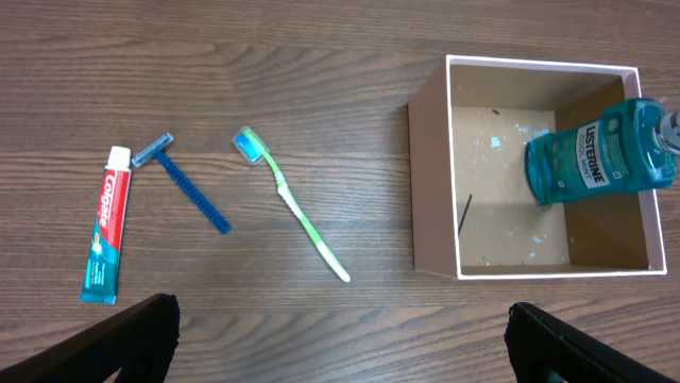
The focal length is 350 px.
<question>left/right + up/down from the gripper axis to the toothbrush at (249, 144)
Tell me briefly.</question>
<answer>Move the gripper 3.7 in left and 1.5 in down.</answer>
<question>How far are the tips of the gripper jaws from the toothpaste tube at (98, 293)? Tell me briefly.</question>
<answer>Estimated at 12.4 in.</answer>
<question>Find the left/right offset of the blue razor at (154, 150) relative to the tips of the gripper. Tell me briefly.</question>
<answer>About 7.1 in left.</answer>
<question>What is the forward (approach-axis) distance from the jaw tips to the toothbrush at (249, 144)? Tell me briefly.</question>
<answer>Roughly 10.4 in.</answer>
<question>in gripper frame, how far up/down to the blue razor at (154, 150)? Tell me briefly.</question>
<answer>The gripper should go 1.5 in down.</answer>
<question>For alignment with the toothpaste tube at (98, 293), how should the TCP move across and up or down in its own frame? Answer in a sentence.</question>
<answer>It's 8.7 in left and 5.8 in down in the gripper's frame.</answer>
